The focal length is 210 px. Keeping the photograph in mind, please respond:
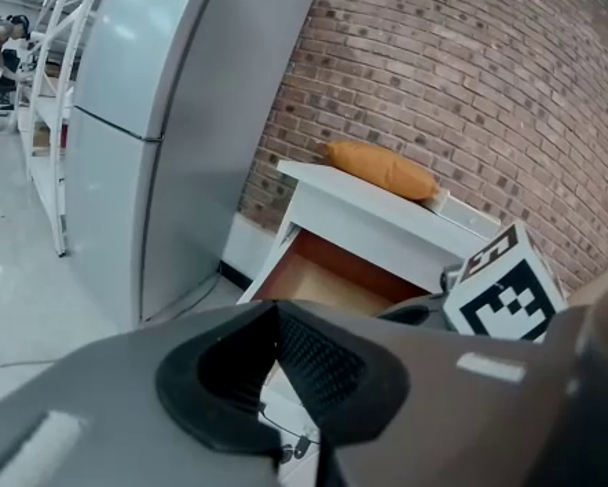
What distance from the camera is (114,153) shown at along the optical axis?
32.1cm

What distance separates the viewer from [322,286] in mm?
446

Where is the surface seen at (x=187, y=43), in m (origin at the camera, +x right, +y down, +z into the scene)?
(-0.222, -0.386, 0.247)

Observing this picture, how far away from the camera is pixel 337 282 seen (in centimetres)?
46.2

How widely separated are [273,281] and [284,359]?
0.942ft

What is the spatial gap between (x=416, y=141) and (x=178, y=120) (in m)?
0.79

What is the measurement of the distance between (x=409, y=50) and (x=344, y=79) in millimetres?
291

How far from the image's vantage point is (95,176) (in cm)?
36.1

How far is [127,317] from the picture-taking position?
1.815 ft

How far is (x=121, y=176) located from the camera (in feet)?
1.11

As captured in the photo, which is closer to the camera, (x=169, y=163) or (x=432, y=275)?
(x=432, y=275)

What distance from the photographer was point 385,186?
0.63 m

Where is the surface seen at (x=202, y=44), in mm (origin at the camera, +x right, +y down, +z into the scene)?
(-206, -412, 277)

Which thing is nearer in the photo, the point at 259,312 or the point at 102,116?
the point at 259,312

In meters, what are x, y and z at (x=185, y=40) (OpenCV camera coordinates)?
(-0.222, -0.382, 0.237)

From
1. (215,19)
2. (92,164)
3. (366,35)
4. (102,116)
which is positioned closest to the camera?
(215,19)

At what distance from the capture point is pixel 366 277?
0.45 meters

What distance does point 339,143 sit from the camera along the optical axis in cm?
60.7

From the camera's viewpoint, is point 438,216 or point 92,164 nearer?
point 92,164

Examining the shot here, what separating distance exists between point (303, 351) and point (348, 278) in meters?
0.39

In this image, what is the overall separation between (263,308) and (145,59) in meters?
0.49

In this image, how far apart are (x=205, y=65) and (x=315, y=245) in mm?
482

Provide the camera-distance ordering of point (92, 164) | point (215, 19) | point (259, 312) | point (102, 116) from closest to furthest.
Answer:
1. point (259, 312)
2. point (215, 19)
3. point (102, 116)
4. point (92, 164)
